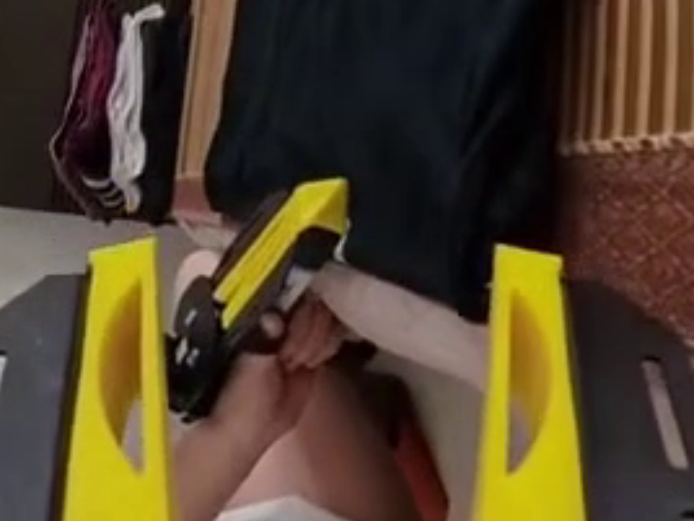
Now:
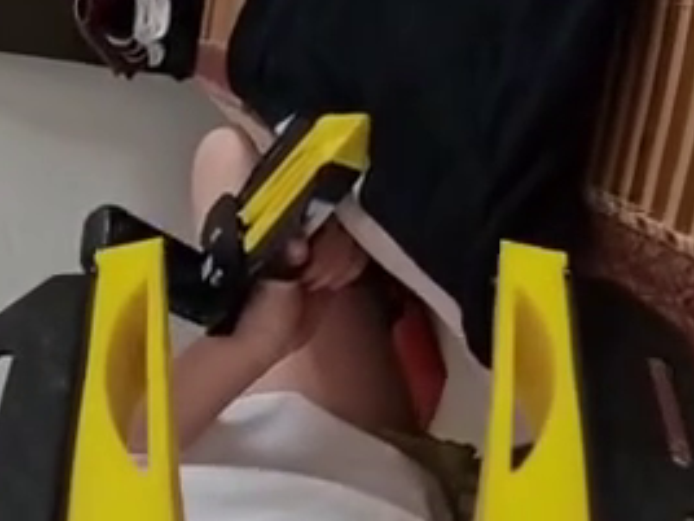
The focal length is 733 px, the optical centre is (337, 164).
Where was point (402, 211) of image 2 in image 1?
[384, 247]
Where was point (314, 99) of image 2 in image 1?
[291, 177]
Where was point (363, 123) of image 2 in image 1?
[341, 186]
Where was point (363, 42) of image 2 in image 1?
[336, 110]
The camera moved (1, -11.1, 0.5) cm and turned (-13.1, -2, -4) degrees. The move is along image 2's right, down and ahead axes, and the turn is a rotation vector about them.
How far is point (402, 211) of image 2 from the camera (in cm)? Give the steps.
In image 1: (384, 247)
Lens distortion: small
With the camera's turn undone = (384, 247) rotated by (13.1, 2, 4) degrees = (410, 83)
Disparity in y = 83 - 211 = -128 px
Pixels from centre = 83 - 164 = -81 px
Depth = (focal length * move down - pixels from centre * move ahead) / disparity = (733 * (-11.1) - (-81) * 0.5) / (-128) = (-8136.3 - (-40.5)) / (-128) = -8095.8 / (-128) = 63.2 cm
